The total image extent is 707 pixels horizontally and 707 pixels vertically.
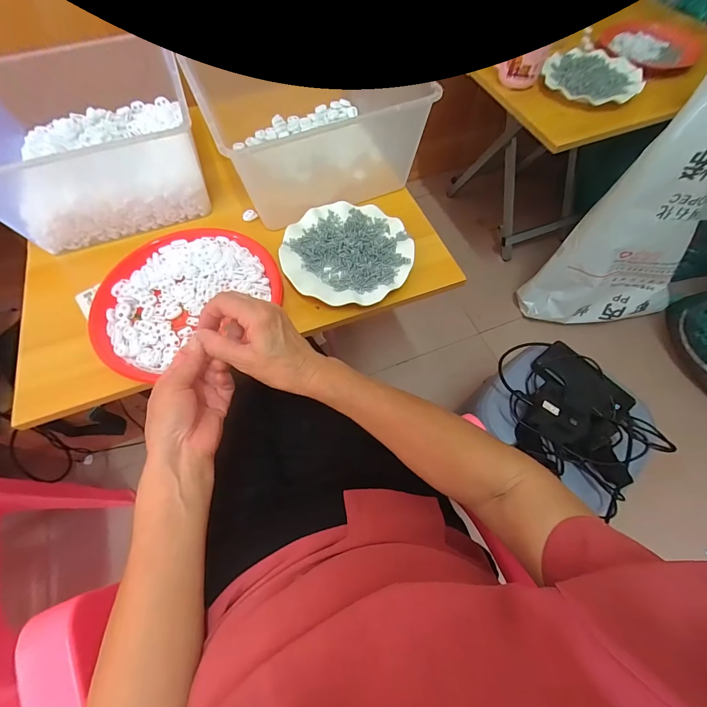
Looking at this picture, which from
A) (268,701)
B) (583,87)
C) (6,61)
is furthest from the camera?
(583,87)

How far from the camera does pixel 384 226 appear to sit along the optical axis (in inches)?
19.94

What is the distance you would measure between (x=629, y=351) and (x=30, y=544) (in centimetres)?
160.4

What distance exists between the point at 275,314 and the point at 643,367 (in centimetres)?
112.4

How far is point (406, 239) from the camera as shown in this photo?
0.490 m

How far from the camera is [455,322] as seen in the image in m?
1.024

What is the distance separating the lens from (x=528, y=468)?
0.956 feet

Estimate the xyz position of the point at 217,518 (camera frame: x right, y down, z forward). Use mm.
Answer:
(-164, 198, 416)

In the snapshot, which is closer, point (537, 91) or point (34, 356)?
point (34, 356)

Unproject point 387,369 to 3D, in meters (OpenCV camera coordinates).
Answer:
(0.109, 0.050, 1.097)

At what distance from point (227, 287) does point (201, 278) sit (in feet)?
0.130

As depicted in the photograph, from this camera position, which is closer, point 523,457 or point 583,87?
point 523,457

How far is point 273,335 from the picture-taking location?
0.318m

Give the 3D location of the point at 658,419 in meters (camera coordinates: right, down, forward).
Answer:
(1.009, 0.218, 1.143)

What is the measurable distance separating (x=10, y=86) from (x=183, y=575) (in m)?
0.731

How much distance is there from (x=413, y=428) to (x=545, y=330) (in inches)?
31.97

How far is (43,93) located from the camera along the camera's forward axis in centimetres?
54.4

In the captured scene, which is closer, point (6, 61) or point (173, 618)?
point (173, 618)

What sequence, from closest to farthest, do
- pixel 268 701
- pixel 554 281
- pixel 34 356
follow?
pixel 268 701
pixel 34 356
pixel 554 281

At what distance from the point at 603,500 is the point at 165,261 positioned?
72.5 cm

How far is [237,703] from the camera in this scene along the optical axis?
0.687 feet

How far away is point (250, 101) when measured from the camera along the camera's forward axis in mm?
782

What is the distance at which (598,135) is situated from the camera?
0.591m
